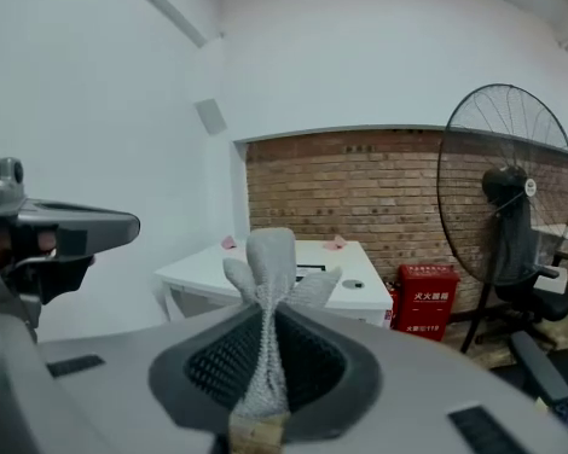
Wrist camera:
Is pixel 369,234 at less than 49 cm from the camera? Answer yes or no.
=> no
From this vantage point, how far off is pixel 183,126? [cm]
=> 84.5 cm
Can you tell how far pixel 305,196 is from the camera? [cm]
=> 122.9 cm
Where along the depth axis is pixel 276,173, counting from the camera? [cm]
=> 124.8 cm
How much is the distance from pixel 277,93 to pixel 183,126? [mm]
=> 630 mm
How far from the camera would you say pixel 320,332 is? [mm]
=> 72 mm
